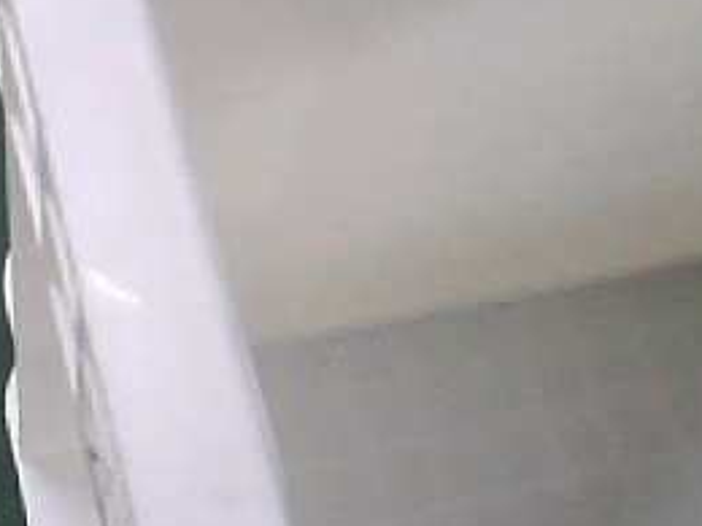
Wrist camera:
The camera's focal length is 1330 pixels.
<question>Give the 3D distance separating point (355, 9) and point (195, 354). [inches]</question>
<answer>~4.3 in</answer>
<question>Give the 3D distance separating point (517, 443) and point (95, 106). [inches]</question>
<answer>~9.8 in</answer>
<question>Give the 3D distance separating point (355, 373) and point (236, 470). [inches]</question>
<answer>~9.5 in</answer>
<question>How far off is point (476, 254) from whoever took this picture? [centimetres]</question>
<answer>Point (476, 254) sits about 33.7 cm away.</answer>
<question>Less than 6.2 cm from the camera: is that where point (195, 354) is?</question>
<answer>no</answer>
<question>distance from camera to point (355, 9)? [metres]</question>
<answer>About 0.219 m.</answer>
